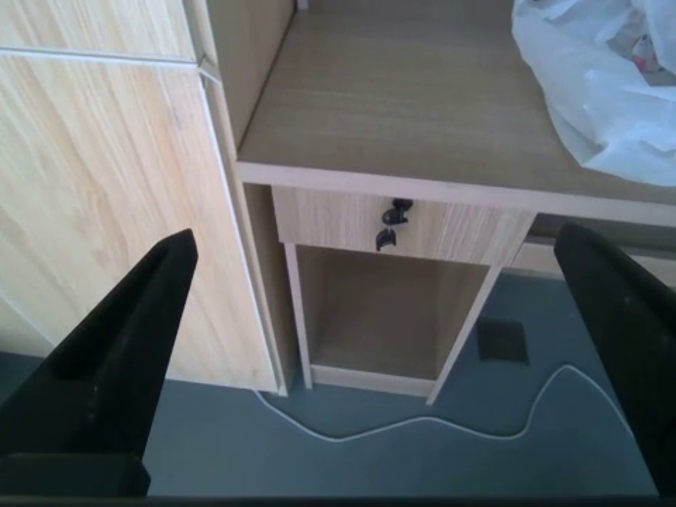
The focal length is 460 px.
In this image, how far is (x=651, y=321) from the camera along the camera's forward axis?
9.4 cm

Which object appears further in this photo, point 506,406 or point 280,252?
point 506,406

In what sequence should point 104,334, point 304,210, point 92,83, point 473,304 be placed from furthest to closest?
1. point 473,304
2. point 304,210
3. point 92,83
4. point 104,334

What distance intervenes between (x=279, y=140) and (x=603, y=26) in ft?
1.385

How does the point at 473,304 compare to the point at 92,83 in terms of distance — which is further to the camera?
the point at 473,304

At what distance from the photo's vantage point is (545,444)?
944mm

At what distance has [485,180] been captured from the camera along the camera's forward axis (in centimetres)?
44.8

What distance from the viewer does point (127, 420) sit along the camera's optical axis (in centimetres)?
9.0

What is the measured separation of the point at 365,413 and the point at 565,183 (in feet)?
2.205

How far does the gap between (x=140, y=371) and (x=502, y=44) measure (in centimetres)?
63.0

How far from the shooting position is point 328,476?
0.894 meters

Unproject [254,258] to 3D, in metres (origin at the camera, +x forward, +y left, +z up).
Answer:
(0.575, 0.102, -0.006)

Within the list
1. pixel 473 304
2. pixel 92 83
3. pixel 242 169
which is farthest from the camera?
pixel 473 304

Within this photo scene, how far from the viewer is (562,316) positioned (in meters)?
1.124

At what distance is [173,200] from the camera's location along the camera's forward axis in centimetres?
49.2

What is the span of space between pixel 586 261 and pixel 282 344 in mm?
729

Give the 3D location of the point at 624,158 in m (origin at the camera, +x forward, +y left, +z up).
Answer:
(0.411, -0.250, 0.083)

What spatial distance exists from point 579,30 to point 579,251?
574mm

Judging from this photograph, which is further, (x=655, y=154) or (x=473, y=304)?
(x=473, y=304)

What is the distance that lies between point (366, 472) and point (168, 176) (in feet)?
2.295

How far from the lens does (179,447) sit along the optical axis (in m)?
0.915

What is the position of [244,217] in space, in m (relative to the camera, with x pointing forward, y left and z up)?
(0.518, 0.103, 0.040)

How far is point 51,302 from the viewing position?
0.705m
